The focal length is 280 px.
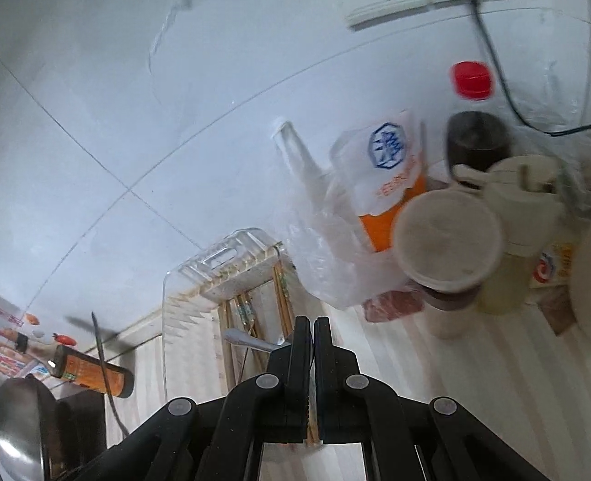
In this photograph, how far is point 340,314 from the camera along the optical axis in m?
0.311

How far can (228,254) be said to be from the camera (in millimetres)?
343

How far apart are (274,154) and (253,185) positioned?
0.040 metres

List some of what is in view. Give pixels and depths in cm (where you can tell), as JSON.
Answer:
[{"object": "tray", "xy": [222, 258], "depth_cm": 34.6}, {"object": "steel pan", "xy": [18, 432]}]

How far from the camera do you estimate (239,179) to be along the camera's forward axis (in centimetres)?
26.6

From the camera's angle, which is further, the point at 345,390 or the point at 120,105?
the point at 120,105

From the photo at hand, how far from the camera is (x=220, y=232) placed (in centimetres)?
31.3

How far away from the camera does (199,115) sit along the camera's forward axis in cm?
20.7

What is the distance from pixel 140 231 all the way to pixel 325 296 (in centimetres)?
21.4

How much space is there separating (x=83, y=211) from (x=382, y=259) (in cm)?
31.6

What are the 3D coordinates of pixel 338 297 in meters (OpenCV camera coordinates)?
(0.036, 0.048, 0.231)

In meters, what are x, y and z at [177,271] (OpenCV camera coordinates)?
(-0.155, 0.040, 0.346)

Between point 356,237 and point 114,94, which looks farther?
point 356,237

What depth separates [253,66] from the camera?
0.612 feet

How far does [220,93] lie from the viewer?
19.8 centimetres

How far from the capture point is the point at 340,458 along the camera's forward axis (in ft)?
0.730

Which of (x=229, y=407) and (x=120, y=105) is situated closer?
(x=229, y=407)

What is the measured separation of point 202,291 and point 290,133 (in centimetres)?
25.4
